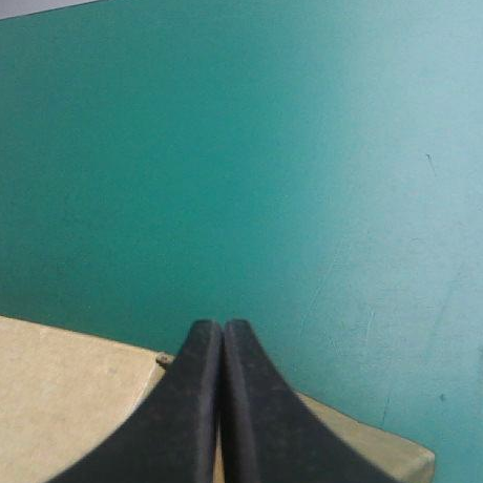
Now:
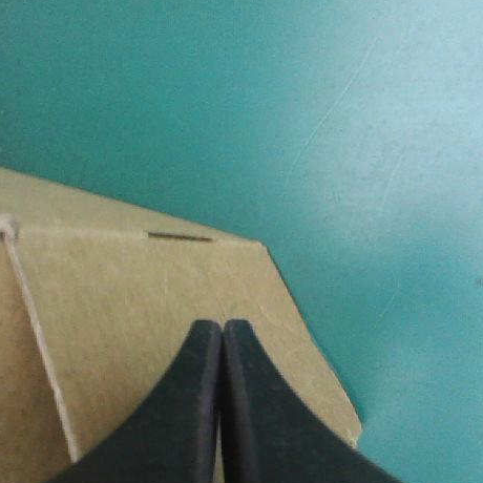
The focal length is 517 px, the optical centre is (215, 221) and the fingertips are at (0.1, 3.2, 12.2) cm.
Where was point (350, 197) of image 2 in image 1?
[343, 344]
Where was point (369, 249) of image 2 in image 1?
[362, 381]
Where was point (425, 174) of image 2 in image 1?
[390, 324]
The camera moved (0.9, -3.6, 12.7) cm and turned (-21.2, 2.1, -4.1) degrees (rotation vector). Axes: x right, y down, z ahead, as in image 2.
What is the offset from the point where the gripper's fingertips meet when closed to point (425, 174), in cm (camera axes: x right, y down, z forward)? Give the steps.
In image 1: (390, 324)
Lens distortion: small
With the camera's turn undone = (390, 324) rotated by (21.2, -2.1, 4.1) degrees = (367, 142)
Parallax in x = 367 − 425 = -58 px
Pixels from centre = 367 − 215 = 152 px
Depth = (focal length × move right − pixels from centre × move ahead) / parallax = (517 × 0.9 − 152 × 12.7) / (-58) = (465.3 − 1930.4) / (-58) = -1465.1 / (-58) = 25.3 cm
Right of the camera = (x − centre x) × depth / focal length = (425 − 215) × 25.3 / 517 = 10.3 cm
Down from the camera = (y − centre y) × depth / focal length = (174 − 221) × 25.3 / 517 = -2.3 cm
Offset = (right, down, depth) − fingertips = (10.3, -2.3, 25.3) − (0.1, 3.2, 12.2) = (10.2, -5.5, 13.1) cm
Would closing now pinch that exact spot? no
